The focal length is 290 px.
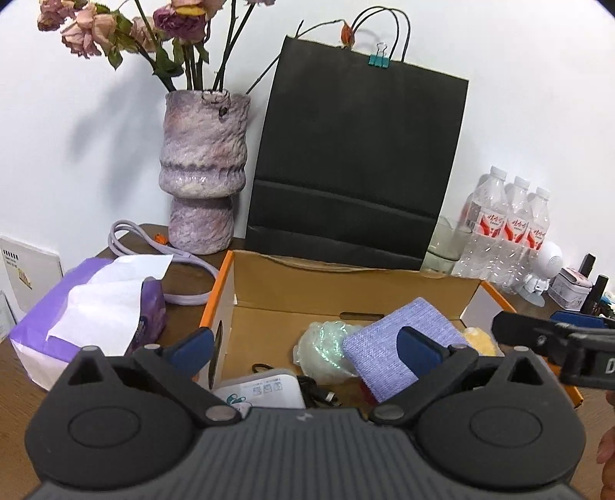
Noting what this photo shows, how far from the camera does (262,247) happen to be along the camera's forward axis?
0.40m

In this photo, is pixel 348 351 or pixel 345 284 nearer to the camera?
pixel 348 351

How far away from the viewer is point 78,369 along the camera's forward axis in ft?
0.21

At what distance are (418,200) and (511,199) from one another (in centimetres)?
24.6

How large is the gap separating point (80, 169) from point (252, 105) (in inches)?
17.07

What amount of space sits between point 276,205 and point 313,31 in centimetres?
29.5

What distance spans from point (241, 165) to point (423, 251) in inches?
11.57

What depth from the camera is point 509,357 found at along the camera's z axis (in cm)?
7.5

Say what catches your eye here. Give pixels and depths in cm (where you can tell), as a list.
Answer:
- purple tissue pack [92,312]: 16.9 cm
- white plastic case [265,390]: 17.6 cm
- black cable [319,392]
- black paper bag [358,165]: 35.7 cm
- purple woven cloth [376,349]: 21.7 cm
- yellow fluffy plush [481,340]: 25.0 cm

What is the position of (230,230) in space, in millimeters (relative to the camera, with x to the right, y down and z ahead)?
(-122, -45, 452)

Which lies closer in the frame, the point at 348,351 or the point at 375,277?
the point at 348,351

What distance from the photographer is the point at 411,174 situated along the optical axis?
35.0 cm

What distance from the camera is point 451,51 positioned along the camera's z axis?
352 mm

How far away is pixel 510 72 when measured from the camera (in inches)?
13.64

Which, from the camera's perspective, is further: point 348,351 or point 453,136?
point 453,136

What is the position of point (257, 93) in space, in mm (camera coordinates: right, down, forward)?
(-77, -265, 402)

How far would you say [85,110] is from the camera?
0.42 m

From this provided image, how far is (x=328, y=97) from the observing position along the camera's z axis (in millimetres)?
324
